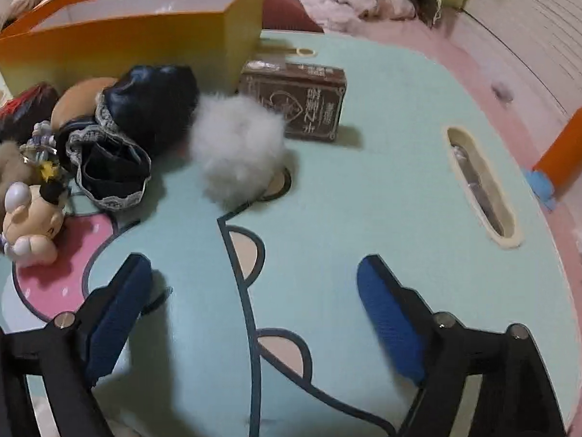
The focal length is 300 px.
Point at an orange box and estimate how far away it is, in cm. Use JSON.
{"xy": [129, 44], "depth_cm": 16.1}
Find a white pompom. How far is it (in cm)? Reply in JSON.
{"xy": [237, 150], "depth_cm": 12.6}
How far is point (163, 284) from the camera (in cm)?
11.4
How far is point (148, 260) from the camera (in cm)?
11.0
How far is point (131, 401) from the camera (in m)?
0.081
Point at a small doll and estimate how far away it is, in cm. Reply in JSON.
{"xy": [32, 222], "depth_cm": 10.4}
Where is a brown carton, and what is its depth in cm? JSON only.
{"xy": [296, 99], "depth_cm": 15.0}
